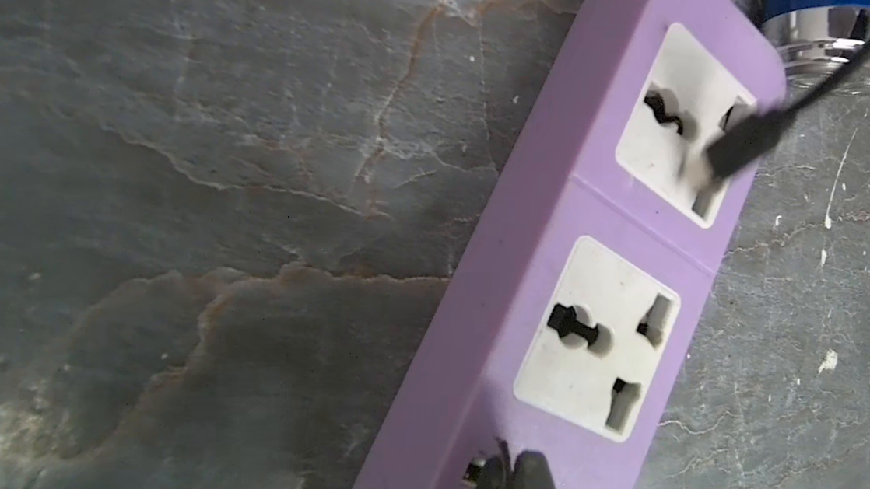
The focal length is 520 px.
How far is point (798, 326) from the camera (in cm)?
19.1
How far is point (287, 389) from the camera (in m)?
0.112
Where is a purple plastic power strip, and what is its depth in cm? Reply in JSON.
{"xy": [564, 194], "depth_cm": 10.6}
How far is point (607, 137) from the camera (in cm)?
11.0
